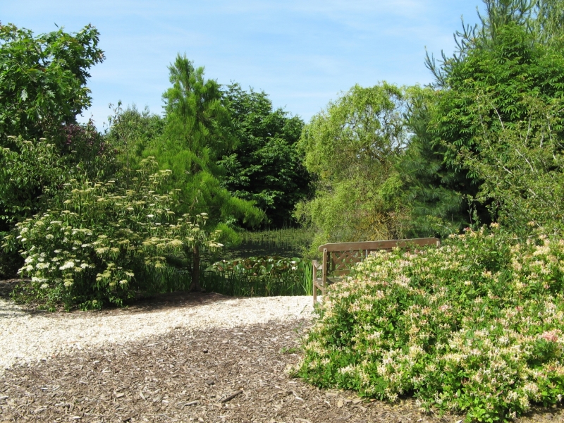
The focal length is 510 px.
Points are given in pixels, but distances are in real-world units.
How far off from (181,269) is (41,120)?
353 cm

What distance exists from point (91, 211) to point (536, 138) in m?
5.73

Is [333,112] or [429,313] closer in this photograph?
[429,313]

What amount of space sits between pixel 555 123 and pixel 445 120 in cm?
195

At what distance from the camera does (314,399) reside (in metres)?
3.41

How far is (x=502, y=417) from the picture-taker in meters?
2.93

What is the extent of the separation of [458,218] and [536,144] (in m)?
3.81

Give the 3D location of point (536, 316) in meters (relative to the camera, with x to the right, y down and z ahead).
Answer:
(1.73, 0.71, 3.51)

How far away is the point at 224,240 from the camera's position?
839cm

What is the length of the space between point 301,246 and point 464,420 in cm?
1429

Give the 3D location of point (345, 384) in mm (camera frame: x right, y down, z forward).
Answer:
(424, 1162, 3453)

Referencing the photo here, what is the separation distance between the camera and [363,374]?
336 centimetres

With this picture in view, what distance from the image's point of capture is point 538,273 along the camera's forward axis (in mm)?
4035

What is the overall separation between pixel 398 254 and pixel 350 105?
9769 mm

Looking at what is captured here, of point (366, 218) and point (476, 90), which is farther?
point (366, 218)

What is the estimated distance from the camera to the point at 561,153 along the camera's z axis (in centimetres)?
709

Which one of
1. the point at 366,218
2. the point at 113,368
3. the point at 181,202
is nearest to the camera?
the point at 113,368

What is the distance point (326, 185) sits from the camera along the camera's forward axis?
16.6m

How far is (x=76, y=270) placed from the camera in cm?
615

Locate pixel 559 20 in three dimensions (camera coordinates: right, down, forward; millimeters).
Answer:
(8039, -5526, 14898)

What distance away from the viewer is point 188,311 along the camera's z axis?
249 inches

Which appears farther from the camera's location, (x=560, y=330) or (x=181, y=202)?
(x=181, y=202)

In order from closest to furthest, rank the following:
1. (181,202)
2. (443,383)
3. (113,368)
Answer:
(443,383) → (113,368) → (181,202)
